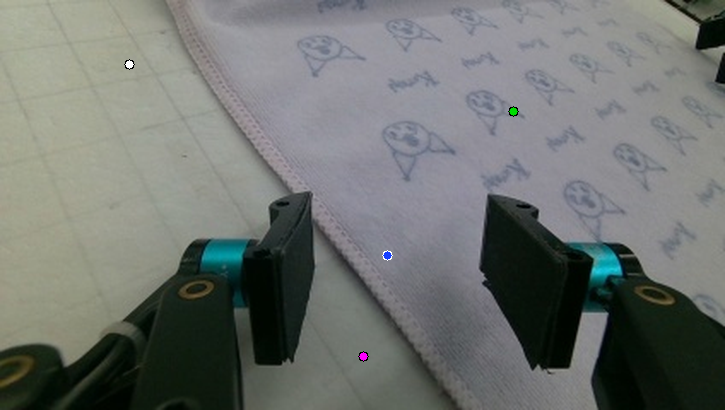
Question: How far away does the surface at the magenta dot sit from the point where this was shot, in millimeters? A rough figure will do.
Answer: 99 millimeters.

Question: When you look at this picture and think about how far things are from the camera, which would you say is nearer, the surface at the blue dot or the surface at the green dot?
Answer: The surface at the blue dot.

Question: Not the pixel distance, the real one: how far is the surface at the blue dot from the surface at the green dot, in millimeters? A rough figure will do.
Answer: 113 millimeters.

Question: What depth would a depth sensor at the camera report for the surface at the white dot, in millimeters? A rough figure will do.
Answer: 133 millimeters.

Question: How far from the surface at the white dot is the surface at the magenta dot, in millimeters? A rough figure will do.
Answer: 129 millimeters.

